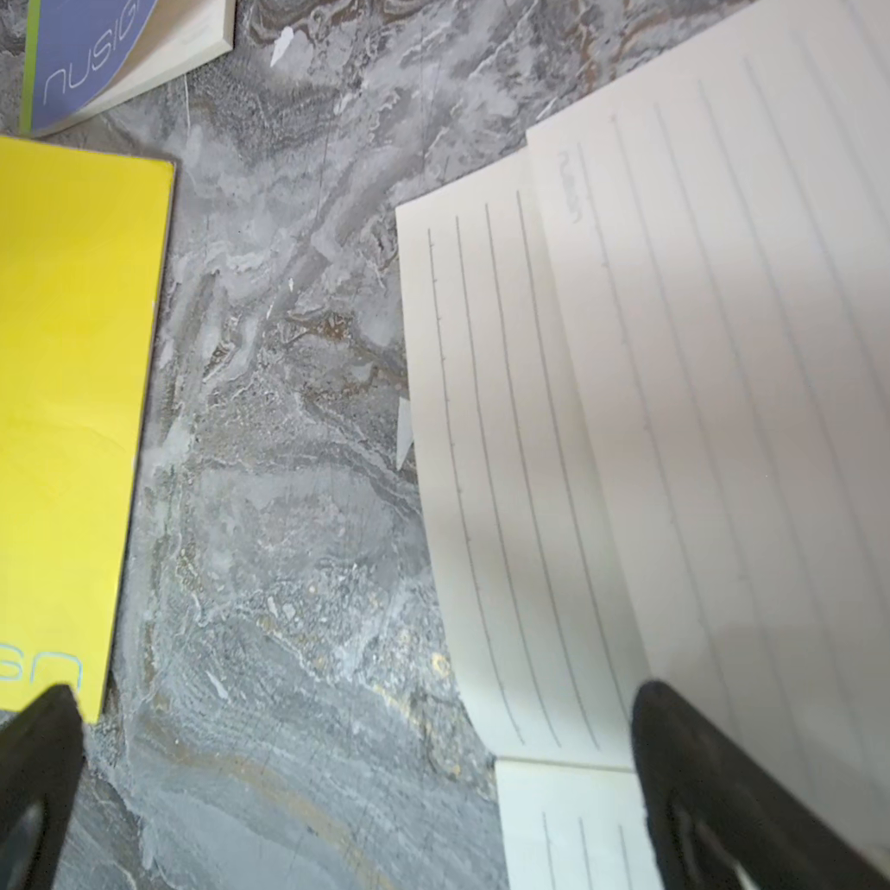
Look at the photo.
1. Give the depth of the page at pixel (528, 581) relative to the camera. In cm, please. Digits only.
14.2
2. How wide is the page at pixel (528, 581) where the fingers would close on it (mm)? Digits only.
46
